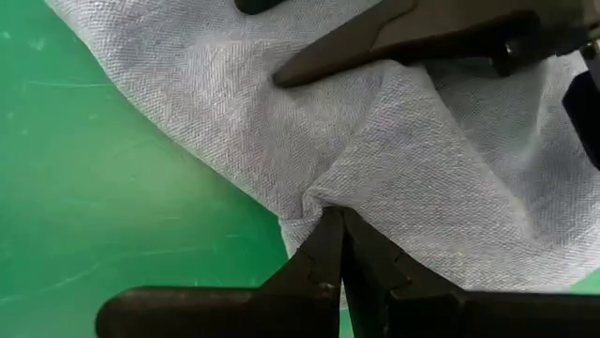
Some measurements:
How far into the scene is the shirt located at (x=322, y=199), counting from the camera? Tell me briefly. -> It's 10.4 cm away.
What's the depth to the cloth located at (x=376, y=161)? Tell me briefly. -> 10.3 cm.
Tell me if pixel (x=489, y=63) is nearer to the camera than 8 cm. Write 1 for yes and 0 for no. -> 0
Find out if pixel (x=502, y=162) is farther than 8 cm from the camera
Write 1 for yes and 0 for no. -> 1
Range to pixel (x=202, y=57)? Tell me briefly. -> About 10.1 cm.
